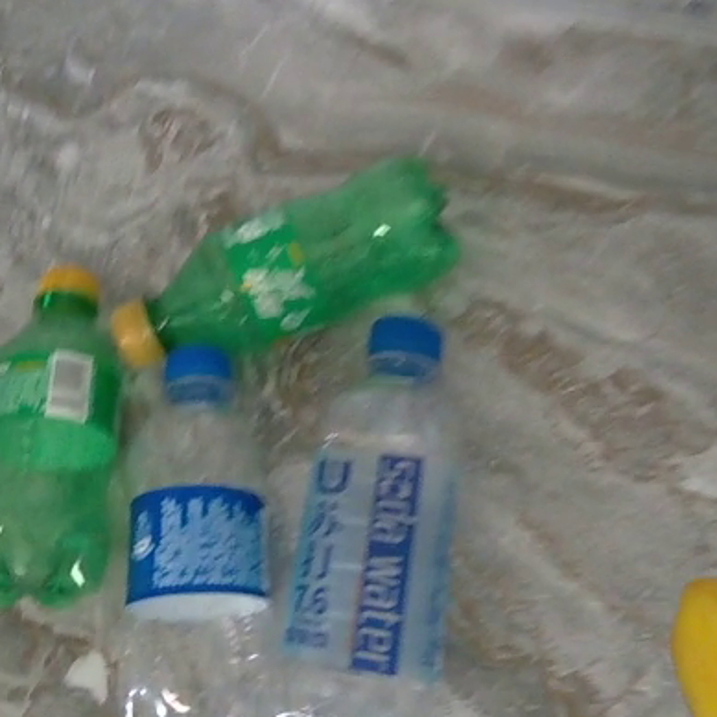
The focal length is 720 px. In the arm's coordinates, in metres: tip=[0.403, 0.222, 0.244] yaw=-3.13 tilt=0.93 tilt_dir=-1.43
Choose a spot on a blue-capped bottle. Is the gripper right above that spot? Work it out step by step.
Blue-capped bottle: at (369, 587)
Where the gripper would land: (407, 678)
Offset right in the image ~ -0.011 m
Offset up in the image ~ 0.029 m
Image right, in the arm's axes = (cos(yaw), sin(yaw)) = (cos(-3.13), sin(-3.13)) = (-1.000, -0.012)
Image up, in the arm's axes = (-sin(yaw), cos(yaw)) = (0.012, -1.000)
Move = offset right * image right + offset up * image up = -0.011 * (-1.000, -0.012) + 0.029 * (0.012, -1.000) = (0.011, -0.029) m
Target = tip + move = (0.403, 0.222) + (0.011, -0.029) = (0.414, 0.193) m
Distance to move = sqrt(0.011**2 + (-0.029)**2) = 0.031 m
Lined up (within 0.02 m)? 0.031 >= 0.02, so no
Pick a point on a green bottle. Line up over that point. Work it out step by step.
Green bottle: at (295, 268)
Where the gripper would land: (407, 678)
Offset right in the image ~ -0.034 m
Offset up in the image ~ 0.158 m
Image right, in the arm's axes = (cos(yaw), sin(yaw)) = (cos(-3.13), sin(-3.13)) = (-1.000, -0.012)
Image up, in the arm's axes = (-sin(yaw), cos(yaw)) = (0.012, -1.000)
Move = offset right * image right + offset up * image up = -0.034 * (-1.000, -0.012) + 0.158 * (0.012, -1.000) = (0.036, -0.158) m
Target = tip + move = (0.403, 0.222) + (0.036, -0.158) = (0.439, 0.064) m
Distance to move = sqrt(0.036**2 + (-0.158)**2) = 0.162 m
Lined up before the move (within 0.02 m)? 0.162 >= 0.02, so no
